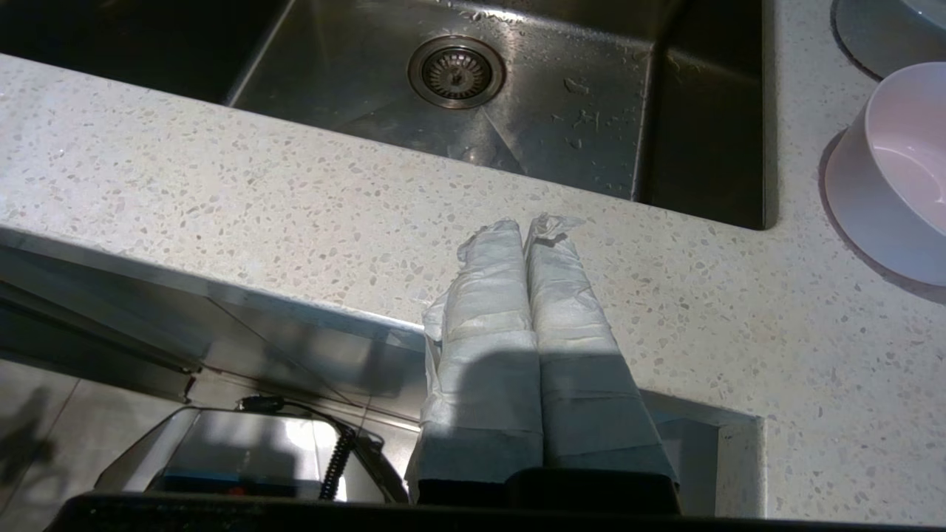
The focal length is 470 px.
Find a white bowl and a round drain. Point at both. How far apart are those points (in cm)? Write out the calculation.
White bowl: at (898, 141), depth ≈ 27.6 cm
Round drain: at (454, 69), depth ≈ 55.9 cm
Difference in the image plane ≈ 32.0 cm
Depth difference = 55.9 − 27.6 = 28.3 cm
Straight-line distance = √(difference in the image plane² + depth difference²) = √(32.0² + 28.3²) = 42.7 cm
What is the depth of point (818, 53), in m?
0.305
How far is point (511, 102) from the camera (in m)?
0.541
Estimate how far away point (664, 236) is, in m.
0.248
